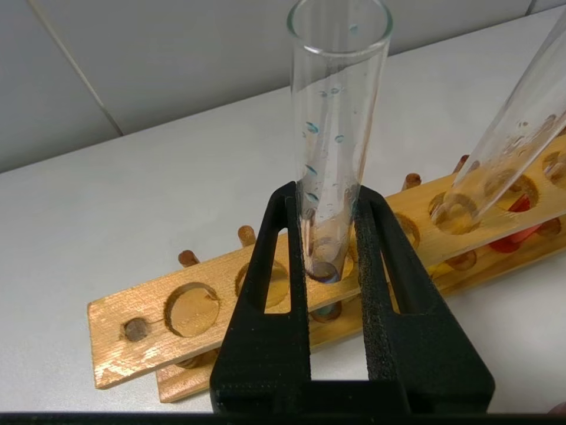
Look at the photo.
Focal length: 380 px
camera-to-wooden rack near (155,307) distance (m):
0.157
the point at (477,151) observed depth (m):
0.138
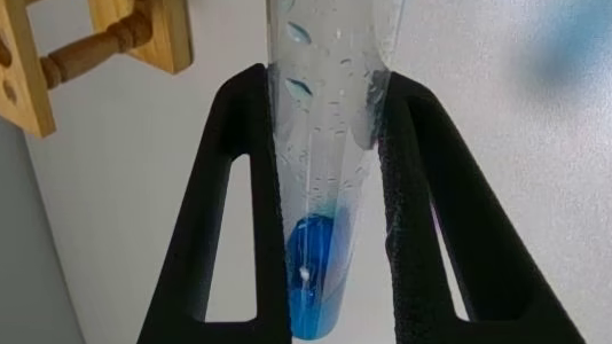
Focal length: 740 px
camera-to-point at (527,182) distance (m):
0.257
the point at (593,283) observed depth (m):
0.260
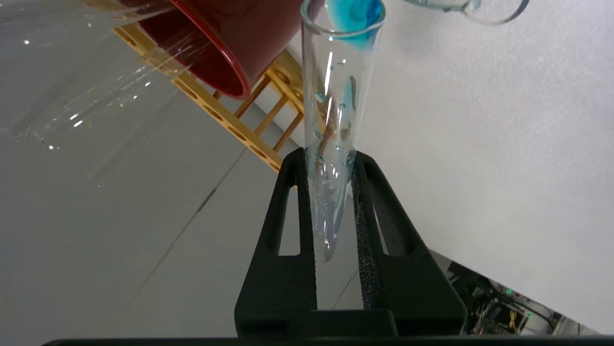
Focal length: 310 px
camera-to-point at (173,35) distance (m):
0.169
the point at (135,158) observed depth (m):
0.443
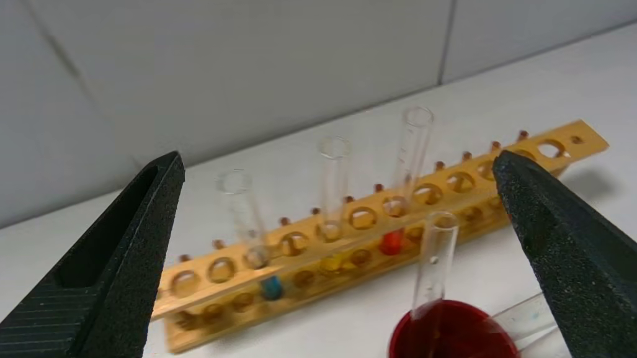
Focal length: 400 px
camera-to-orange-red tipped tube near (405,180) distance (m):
0.286
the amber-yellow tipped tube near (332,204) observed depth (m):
0.275
